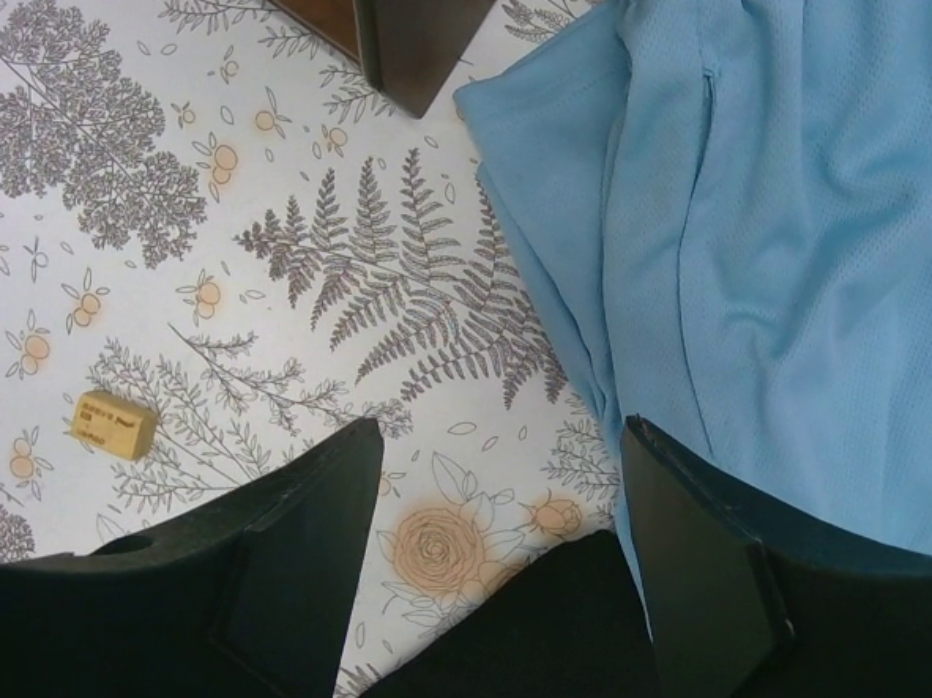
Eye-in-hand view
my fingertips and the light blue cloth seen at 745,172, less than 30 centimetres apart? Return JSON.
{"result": true}
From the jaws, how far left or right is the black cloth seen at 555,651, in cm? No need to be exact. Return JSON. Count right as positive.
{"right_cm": 2}
